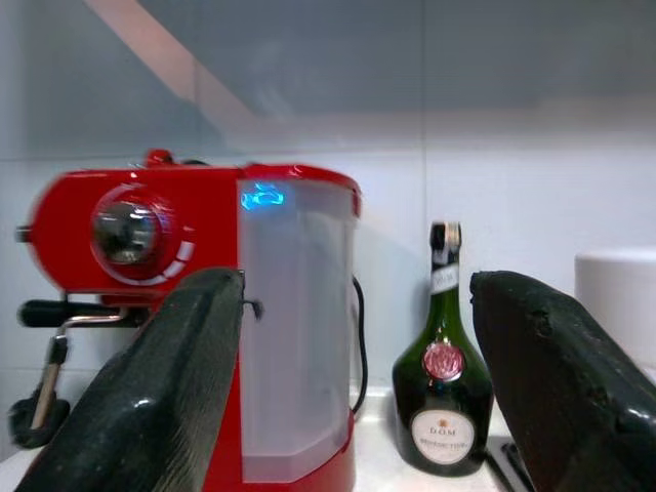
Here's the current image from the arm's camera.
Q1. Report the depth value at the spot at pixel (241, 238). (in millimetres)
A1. 290 mm

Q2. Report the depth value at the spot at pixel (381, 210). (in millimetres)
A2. 502 mm

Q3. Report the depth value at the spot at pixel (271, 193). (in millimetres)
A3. 289 mm

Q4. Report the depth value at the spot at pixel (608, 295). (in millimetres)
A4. 304 mm

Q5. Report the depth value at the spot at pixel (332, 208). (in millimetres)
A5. 319 mm

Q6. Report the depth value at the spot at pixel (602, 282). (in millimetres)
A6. 310 mm

